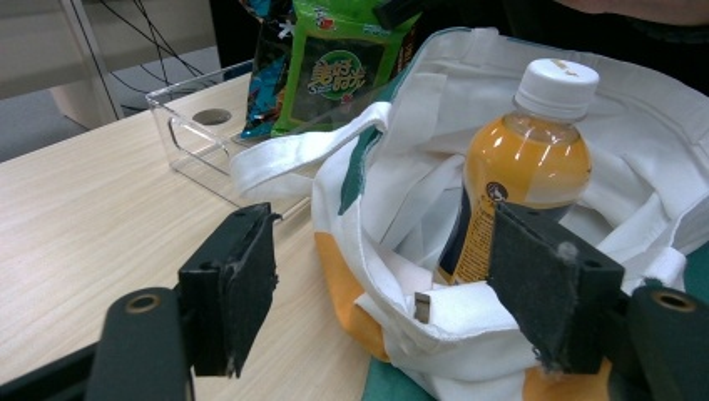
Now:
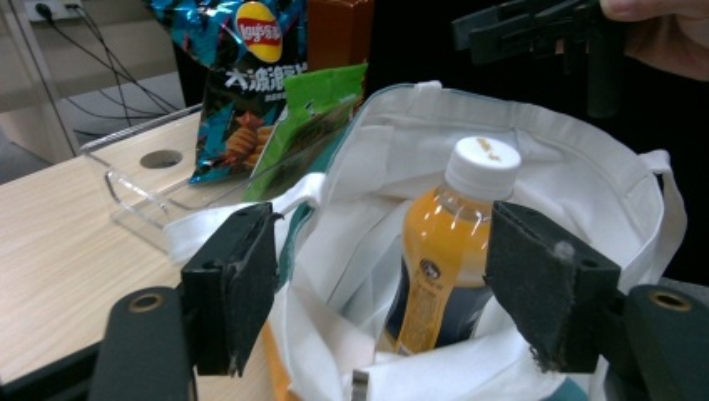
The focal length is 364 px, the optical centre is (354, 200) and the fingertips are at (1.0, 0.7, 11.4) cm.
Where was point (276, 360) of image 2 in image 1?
[345, 275]
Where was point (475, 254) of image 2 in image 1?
[546, 176]
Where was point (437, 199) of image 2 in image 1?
[505, 124]
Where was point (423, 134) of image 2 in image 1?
[477, 84]
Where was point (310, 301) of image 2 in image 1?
[368, 237]
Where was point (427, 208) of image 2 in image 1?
[494, 134]
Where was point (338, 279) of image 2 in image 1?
[389, 225]
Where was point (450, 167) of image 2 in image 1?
[522, 88]
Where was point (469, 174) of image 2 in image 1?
[543, 91]
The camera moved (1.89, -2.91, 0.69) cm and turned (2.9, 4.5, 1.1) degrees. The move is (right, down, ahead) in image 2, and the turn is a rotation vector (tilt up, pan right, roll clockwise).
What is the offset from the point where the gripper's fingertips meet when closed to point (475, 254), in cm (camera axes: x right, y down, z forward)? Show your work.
Match in image 1: (546, 176)
Lens distortion: small
Corrected for the turn = (546, 176) rotated by (-2.9, -4.5, -1.1) degrees = (510, 192)
Shift in y = 192 - 254 = -62 px
Pixels from centre = 192 - 200 = -8 px
Depth = (focal length * move down - pixels from centre * move ahead) / shift = (364 * (-2.91) - (-8) * 0.69) / (-62) = (-1059.24 - (-5.52)) / (-62) = -1053.72 / (-62) = 17.0 cm
Right of the camera = (x - centre x) * depth / focal length = (475 - 354) * 17.0 / 364 = 5.7 cm
Down from the camera = (y - centre y) * depth / focal length = (254 - 200) * 17.0 / 364 = 2.5 cm
Offset = (right, down, depth) - fingertips = (5.7, 2.5, 17.0) - (1.0, 0.7, 11.4) = (4.7, 1.8, 5.6) cm
Between the fingers? no
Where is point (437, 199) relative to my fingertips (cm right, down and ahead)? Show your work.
Match in image 1: (505, 124)
Lens distortion: small
Corrected for the turn = (505, 124) rotated by (-2.9, -4.5, -1.1) degrees = (470, 142)
Shift in y = 142 - 199 = -57 px
Pixels from centre = 142 - 200 = -58 px
Depth = (focal length * move down - pixels from centre * move ahead) / shift = (364 * (-2.91) - (-58) * 0.69) / (-57) = (-1059.24 - (-40.02)) / (-57) = -1019.22 / (-57) = 17.9 cm
Right of the camera = (x - centre x) * depth / focal length = (437 - 354) * 17.9 / 364 = 4.1 cm
Down from the camera = (y - centre y) * depth / focal length = (199 - 200) * 17.9 / 364 = 0.0 cm
Offset = (right, down, depth) - fingertips = (4.1, 0.0, 17.9) - (1.0, 0.7, 11.4) = (3.1, -0.7, 6.5) cm
Between the fingers? no
